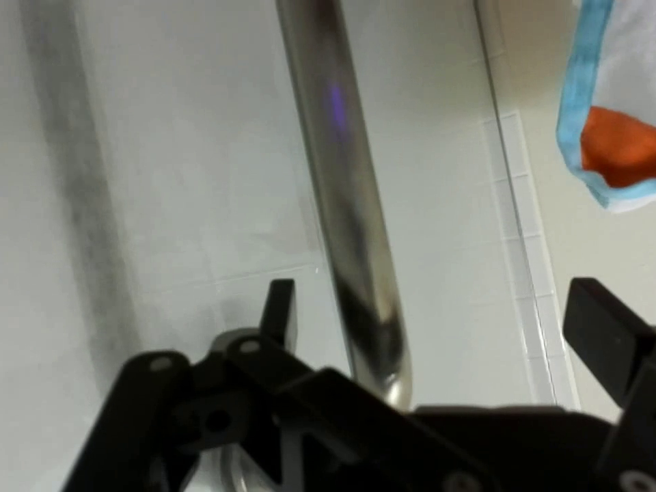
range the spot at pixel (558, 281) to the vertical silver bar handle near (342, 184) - 863 mm.
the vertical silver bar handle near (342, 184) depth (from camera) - 151 mm.
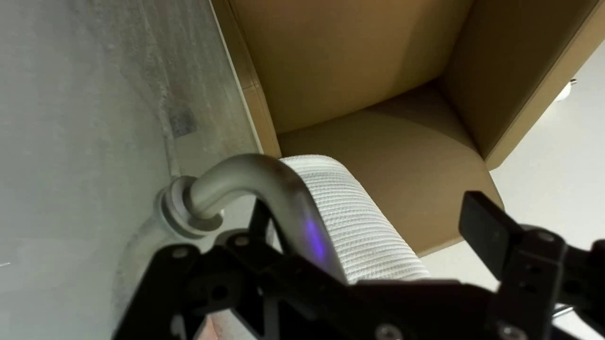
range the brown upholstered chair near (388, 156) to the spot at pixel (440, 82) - 270 mm.
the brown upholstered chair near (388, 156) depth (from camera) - 984 mm.
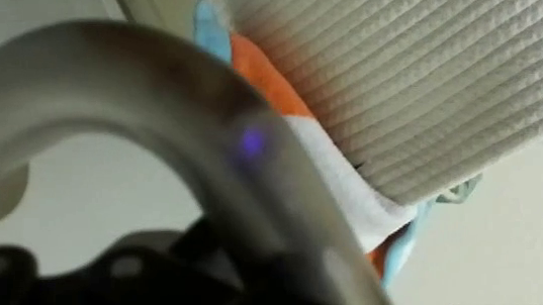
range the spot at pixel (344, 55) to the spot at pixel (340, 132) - 50 mm.
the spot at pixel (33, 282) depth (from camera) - 107 mm.
